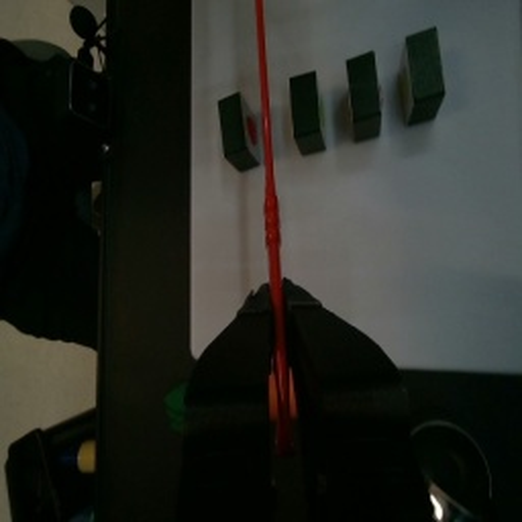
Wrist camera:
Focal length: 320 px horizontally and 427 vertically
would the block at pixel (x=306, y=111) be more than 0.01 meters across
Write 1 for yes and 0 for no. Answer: 1
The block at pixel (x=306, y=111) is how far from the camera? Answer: ~24.3 centimeters.
